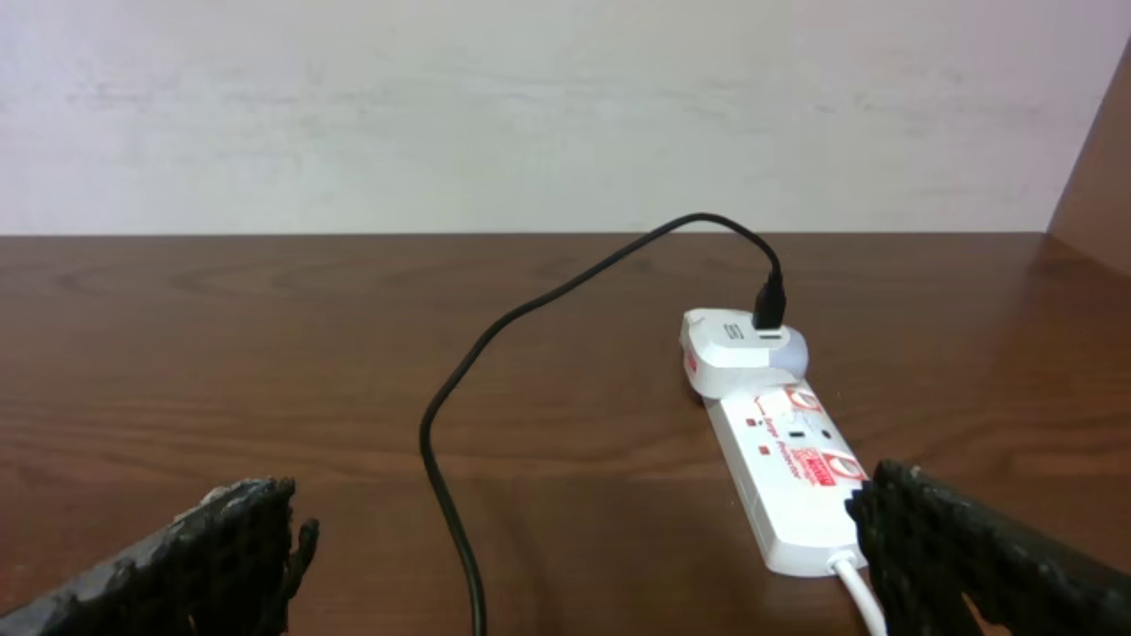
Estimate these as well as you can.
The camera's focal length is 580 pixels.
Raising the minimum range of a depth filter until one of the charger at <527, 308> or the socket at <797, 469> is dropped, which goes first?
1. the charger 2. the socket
2
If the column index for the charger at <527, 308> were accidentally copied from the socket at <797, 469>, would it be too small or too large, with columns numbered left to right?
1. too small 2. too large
2
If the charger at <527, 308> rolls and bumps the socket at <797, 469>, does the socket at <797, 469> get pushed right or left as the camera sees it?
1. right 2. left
1
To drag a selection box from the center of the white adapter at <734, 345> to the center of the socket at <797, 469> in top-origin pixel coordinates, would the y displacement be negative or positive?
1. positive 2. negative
1
